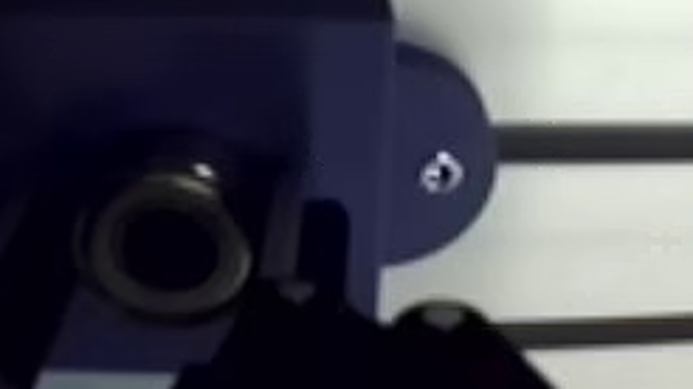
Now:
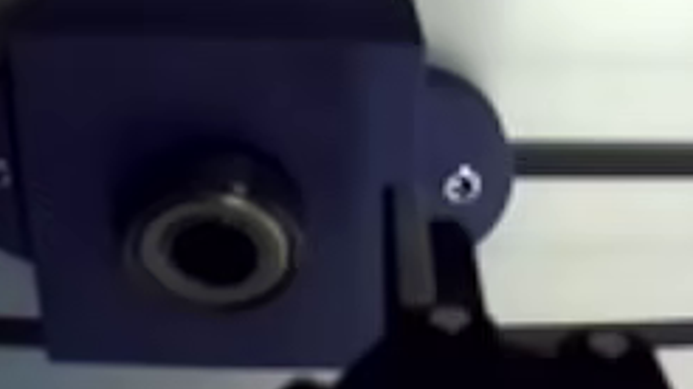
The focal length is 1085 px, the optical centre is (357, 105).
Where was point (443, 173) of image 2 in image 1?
[419, 160]
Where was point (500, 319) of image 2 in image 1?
[487, 316]
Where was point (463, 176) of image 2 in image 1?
[442, 163]
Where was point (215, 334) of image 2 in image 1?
[175, 338]
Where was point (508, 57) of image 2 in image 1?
[491, 33]
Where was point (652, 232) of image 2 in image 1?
[651, 221]
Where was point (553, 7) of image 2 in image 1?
out of view
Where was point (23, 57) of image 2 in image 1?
out of view
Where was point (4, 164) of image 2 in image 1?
out of view
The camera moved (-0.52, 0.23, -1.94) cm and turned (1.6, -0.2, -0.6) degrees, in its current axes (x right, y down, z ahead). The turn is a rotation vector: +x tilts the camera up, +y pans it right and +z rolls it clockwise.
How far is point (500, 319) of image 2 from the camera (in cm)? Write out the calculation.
Match in image 1: (487, 316)
Lens distortion: small
Corrected for the turn = (487, 316) rotated by (-1.6, 0.2, 0.6) degrees = (489, 349)
Shift in y = 349 - 319 = 30 px
Pixels from centre = 349 - 105 = 244 px
Depth = (focal length * move down - pixels from centre * move ahead) / shift = (1085 * 0.23 - 244 * (-1.94)) / 30 = (249.55 - (-473.36)) / 30 = 722.91 / 30 = 24.1 cm
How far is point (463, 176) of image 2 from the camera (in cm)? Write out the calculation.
Match in image 1: (442, 163)
Lens distortion: small
Corrected for the turn = (442, 163) rotated by (-1.6, 0.2, 0.6) degrees = (445, 194)
Shift in x = 445 - 463 = -18 px
Pixels from centre = 445 - 357 = 88 px
Depth = (focal length * move right - pixels from centre * move ahead) / shift = (1085 * (-0.52) - 88 * (-1.94)) / (-18) = (-564.2 - (-170.72)) / (-18) = -393.48 / (-18) = 21.9 cm
